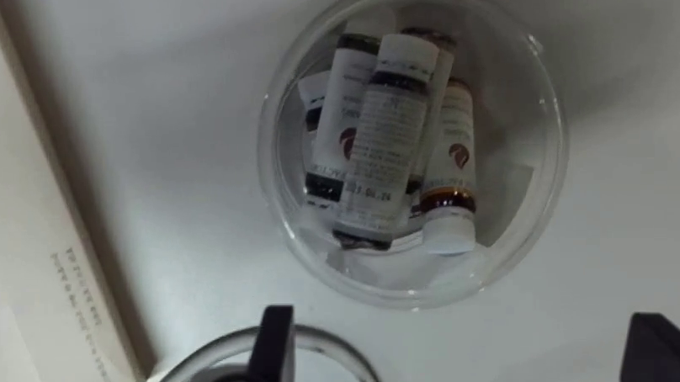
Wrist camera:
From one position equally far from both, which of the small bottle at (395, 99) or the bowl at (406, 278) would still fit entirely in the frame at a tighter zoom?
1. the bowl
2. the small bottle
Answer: 2
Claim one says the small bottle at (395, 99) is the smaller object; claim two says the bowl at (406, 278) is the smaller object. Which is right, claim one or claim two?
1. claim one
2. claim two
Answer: 1
